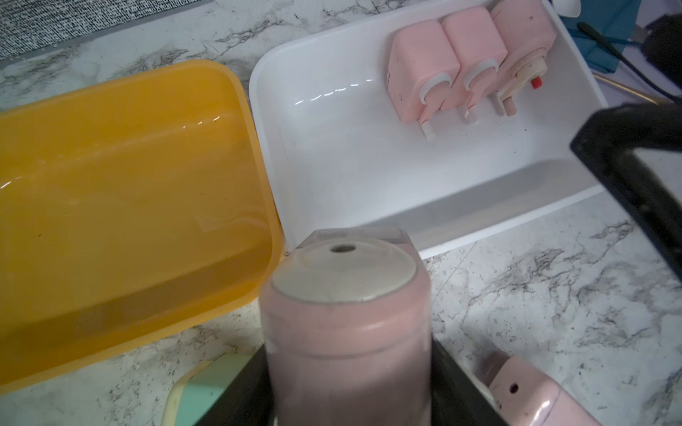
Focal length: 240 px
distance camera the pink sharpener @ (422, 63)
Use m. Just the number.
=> 0.243
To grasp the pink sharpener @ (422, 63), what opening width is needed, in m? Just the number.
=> 0.076
